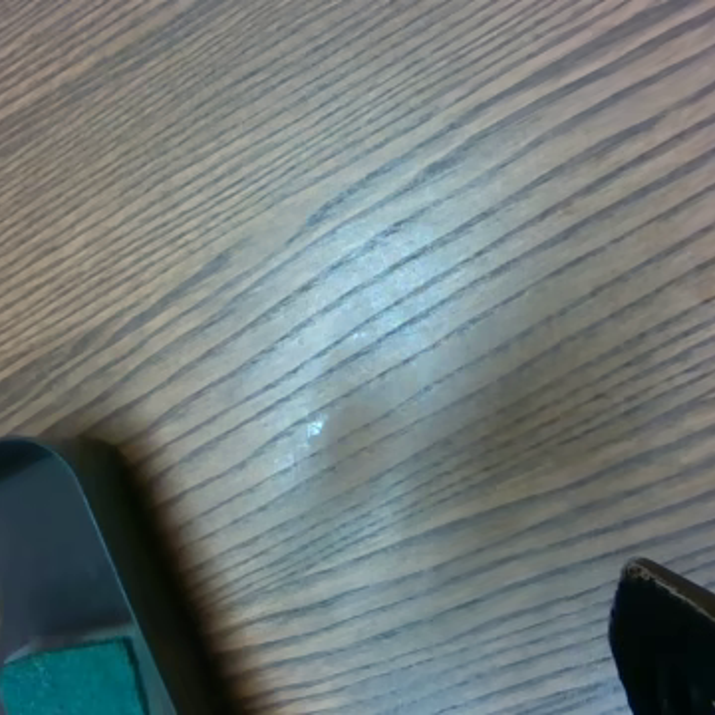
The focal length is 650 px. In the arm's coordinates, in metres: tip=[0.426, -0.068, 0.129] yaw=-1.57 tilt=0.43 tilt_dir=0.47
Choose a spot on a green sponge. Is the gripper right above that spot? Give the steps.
Green sponge: at (78, 678)
Spot straight below the gripper: (380, 439)
Gap right in the image ~ -0.113 m
Gap up in the image ~ -0.096 m
Image right, in the arm's axes = (cos(yaw), sin(yaw)) = (cos(-1.57), sin(-1.57)) = (0.001, -1.000)
Image up, in the arm's axes = (-sin(yaw), cos(yaw)) = (1.000, 0.001)
Move = gap right * image right + gap up * image up = -0.113 * (0.001, -1.000) + (-0.096) * (1.000, 0.001) = (-0.096, 0.113) m
New position = tip + move = (0.426, -0.068) + (-0.096, 0.113) = (0.330, 0.045) m
Length of the move = sqrt((-0.096)**2 + 0.113**2) = 0.148 m
Lined up (within 0.02 m)? 0.148 >= 0.02, so no
